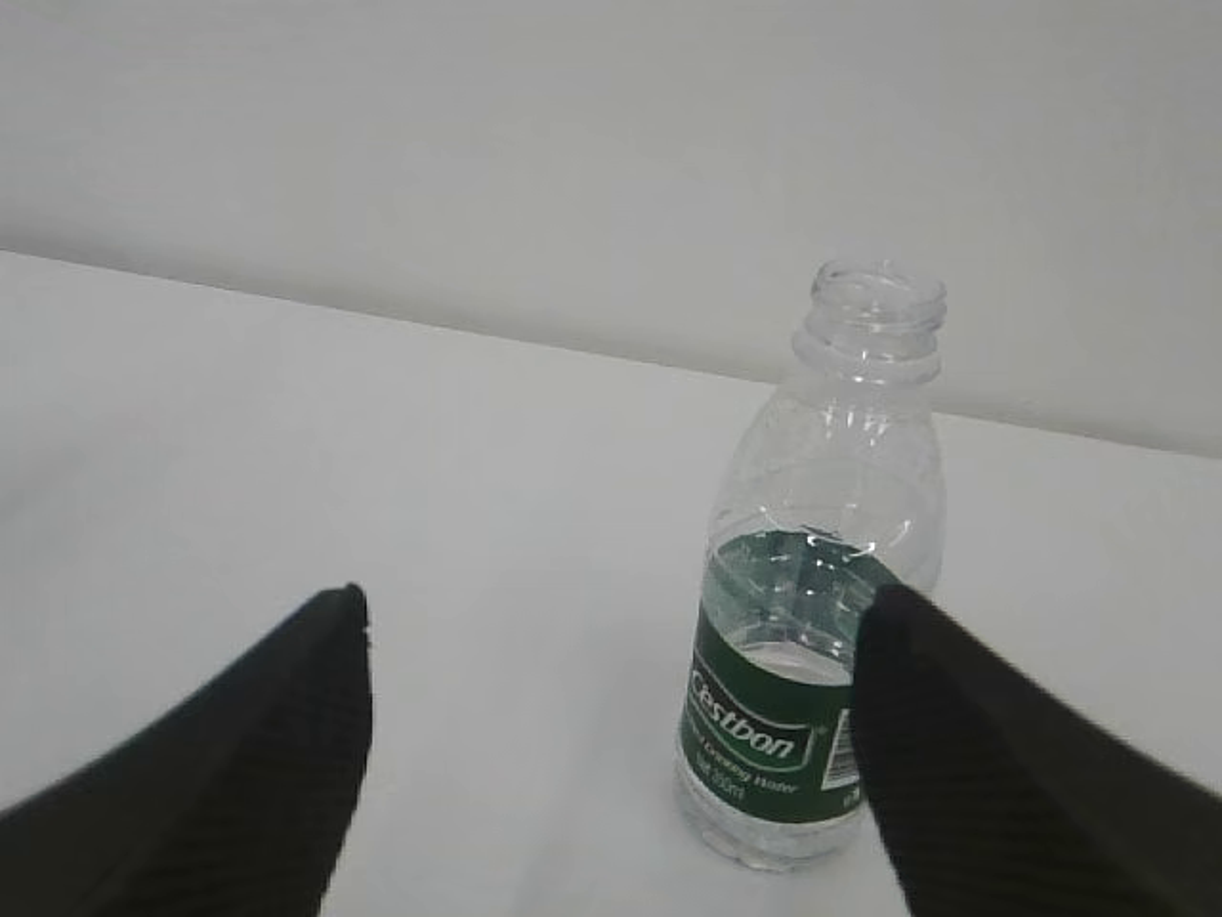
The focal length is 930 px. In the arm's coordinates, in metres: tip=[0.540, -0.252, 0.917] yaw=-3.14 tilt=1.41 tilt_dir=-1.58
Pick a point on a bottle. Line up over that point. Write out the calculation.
Bottle: pixel (810, 614)
Spot straight below the gripper: below the picture
Offset right in the picture ~ 0.055 m
Offset up in the picture ~ 0.071 m
Picture right, in the arm's axes = (cos(yaw), sin(yaw)) = (cos(-3.14), sin(-3.14)) = (-1.000, -0.002)
Picture up, in the arm's axes = (-sin(yaw), cos(yaw)) = (0.002, -1.000)
Move = offset right * picture right + offset up * picture up = 0.055 * (-1.000, -0.002) + 0.071 * (0.002, -1.000) = (-0.055, -0.071) m
Goal = tip + move = (0.540, -0.252) + (-0.055, -0.071) = (0.485, -0.323) m
Distance to move = sqrt((-0.055)**2 + (-0.071)**2) = 0.090 m
Lined up before moving (within 0.02 m)? 0.090 >= 0.02, so no
